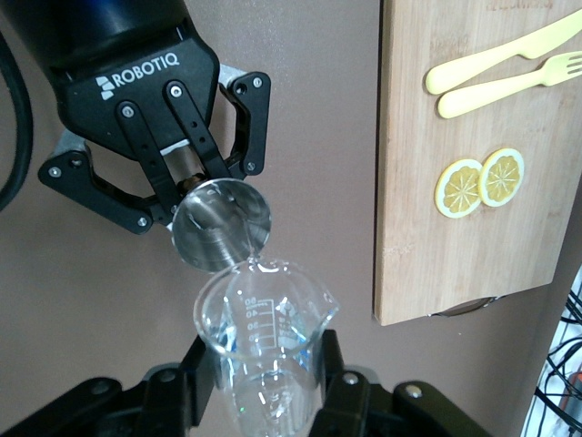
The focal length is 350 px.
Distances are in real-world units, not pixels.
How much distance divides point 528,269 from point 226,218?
0.408 m

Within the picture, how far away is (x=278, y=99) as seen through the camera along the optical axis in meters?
0.279

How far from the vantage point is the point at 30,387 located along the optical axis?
0.313m

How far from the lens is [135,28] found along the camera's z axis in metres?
0.118

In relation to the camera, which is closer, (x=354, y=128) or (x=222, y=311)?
(x=222, y=311)

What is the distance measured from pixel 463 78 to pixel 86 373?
423mm

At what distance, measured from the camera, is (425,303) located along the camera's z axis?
385 mm

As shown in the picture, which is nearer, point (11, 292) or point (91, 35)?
point (91, 35)

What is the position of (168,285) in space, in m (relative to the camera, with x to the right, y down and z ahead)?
(-0.111, 0.058, 0.313)

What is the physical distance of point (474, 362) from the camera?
476 millimetres

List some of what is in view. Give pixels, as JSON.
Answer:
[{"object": "clear beaker", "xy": [264, 314]}]

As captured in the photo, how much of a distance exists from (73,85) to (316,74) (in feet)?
0.635

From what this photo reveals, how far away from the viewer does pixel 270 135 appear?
0.288 m

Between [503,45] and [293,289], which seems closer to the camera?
[293,289]

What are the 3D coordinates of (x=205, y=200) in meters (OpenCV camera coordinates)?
(-0.035, -0.008, 0.139)

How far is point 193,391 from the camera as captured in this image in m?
0.122

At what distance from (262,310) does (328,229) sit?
0.639 ft

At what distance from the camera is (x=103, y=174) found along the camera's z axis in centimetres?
26.5
